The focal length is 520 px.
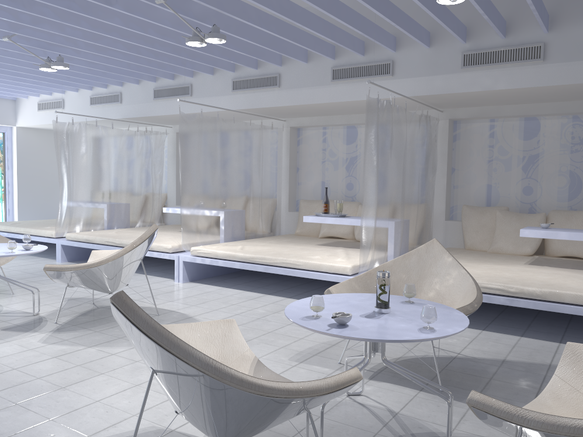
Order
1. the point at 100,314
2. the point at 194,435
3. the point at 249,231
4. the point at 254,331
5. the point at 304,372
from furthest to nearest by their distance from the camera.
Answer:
the point at 249,231 > the point at 100,314 > the point at 254,331 > the point at 304,372 > the point at 194,435

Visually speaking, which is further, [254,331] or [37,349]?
[254,331]

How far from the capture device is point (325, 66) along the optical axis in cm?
570

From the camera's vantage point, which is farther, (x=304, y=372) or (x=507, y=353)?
(x=507, y=353)

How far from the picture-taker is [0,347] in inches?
134

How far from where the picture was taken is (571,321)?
4347 mm

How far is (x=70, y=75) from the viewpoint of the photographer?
6.84 metres

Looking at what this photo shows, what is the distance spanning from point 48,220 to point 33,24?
4.72 metres

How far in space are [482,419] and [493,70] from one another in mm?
3878

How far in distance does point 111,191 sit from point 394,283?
523 cm

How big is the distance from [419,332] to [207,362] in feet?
2.97

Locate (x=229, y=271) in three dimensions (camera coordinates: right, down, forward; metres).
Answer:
(-0.75, 0.65, 6.30)

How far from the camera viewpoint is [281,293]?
17.1 ft

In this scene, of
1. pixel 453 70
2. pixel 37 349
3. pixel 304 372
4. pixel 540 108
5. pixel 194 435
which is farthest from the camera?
pixel 540 108

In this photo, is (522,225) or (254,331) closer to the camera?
(254,331)

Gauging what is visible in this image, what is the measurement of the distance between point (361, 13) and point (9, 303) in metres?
4.43

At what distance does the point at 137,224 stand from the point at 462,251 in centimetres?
485

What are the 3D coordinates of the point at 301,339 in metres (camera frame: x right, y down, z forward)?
(0.07, 0.87, 3.70)

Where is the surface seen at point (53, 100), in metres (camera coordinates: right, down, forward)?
(-3.87, -1.92, 8.43)

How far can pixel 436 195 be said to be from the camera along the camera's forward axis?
20.0 ft

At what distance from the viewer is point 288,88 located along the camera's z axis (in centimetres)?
598

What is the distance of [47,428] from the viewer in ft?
7.64

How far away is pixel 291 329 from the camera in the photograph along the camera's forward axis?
3958 millimetres
